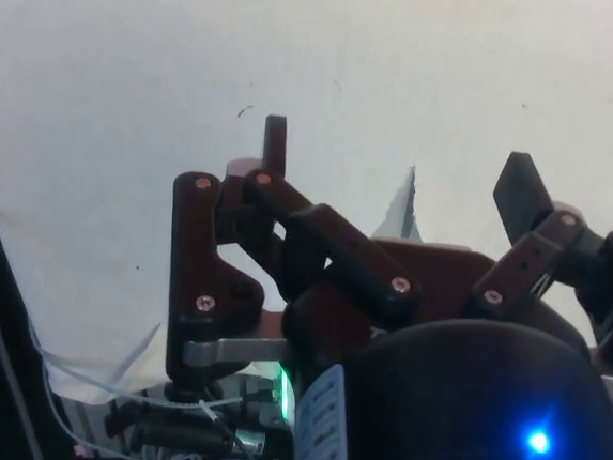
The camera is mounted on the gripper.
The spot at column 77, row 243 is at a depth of 62.2 centimetres.
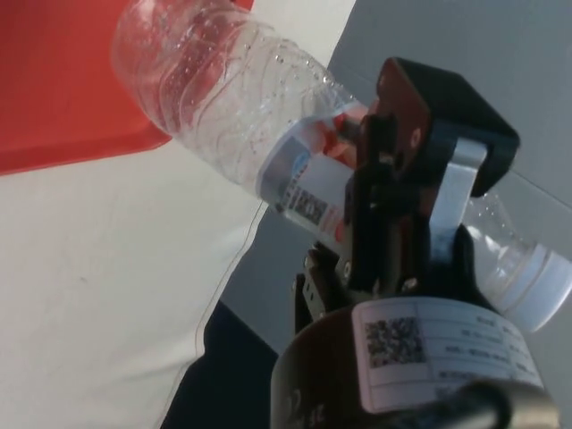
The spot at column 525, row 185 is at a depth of 107.8 centimetres.
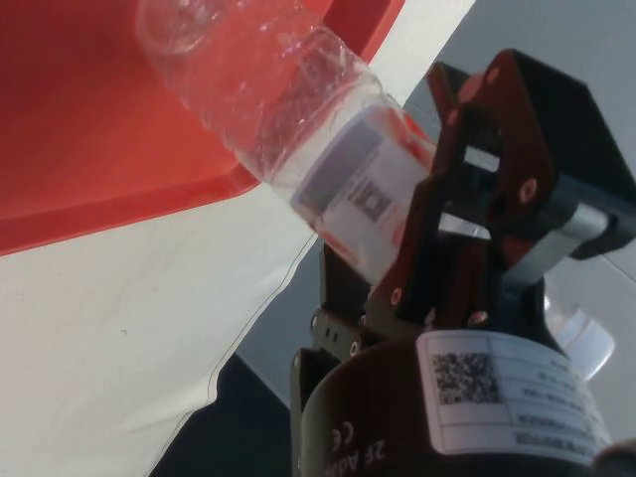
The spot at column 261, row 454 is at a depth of 140.6 centimetres.
